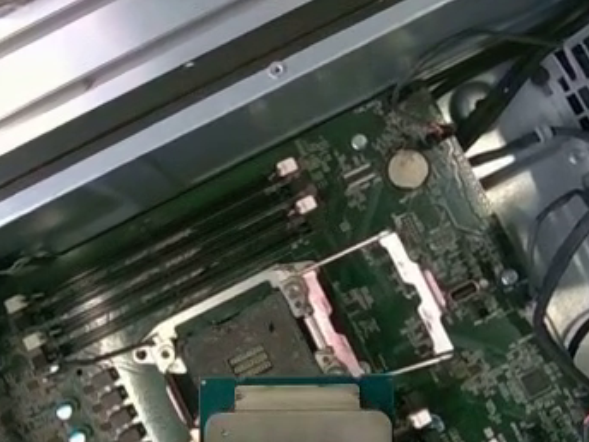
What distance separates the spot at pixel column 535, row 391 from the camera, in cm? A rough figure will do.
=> 34 cm
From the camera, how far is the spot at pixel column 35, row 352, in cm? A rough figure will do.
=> 32 cm
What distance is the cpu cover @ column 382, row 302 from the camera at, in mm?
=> 342 mm
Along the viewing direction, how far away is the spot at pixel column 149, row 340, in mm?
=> 334 mm
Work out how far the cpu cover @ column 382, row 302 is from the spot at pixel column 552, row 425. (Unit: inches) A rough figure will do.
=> 4 in
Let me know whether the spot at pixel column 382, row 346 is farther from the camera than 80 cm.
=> Nope
